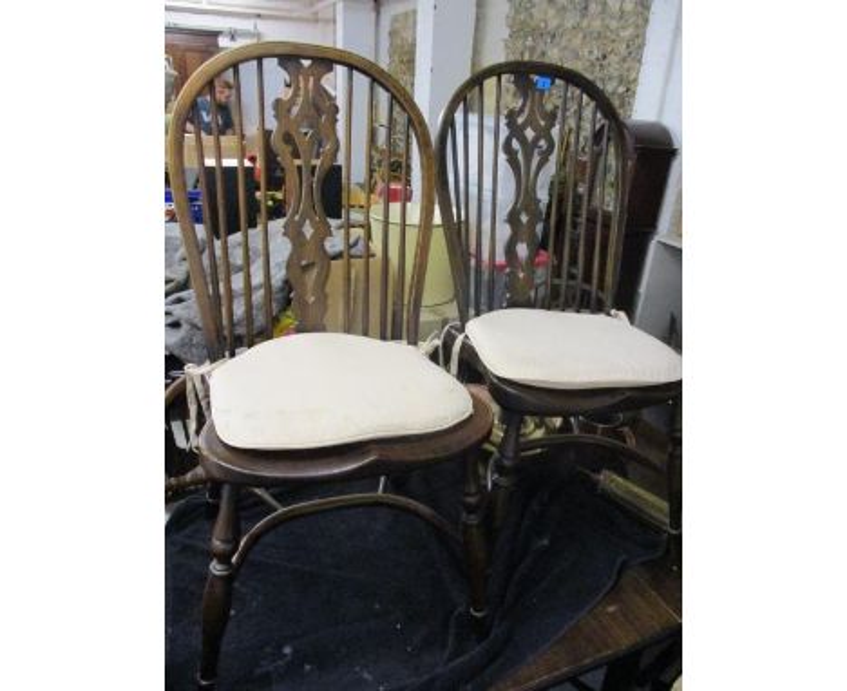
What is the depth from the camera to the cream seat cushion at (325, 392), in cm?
72.5
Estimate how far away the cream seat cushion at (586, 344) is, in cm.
90.4
